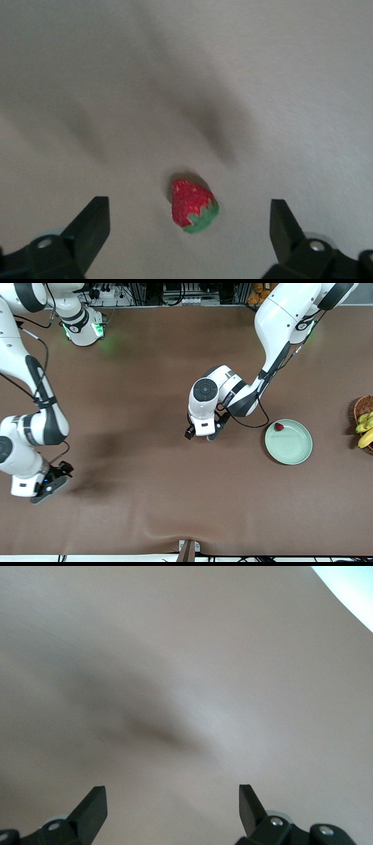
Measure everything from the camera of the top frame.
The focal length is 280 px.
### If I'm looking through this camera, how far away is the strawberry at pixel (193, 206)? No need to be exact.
7 in

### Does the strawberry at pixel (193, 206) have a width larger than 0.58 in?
yep

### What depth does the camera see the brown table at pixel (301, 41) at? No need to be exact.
7 in

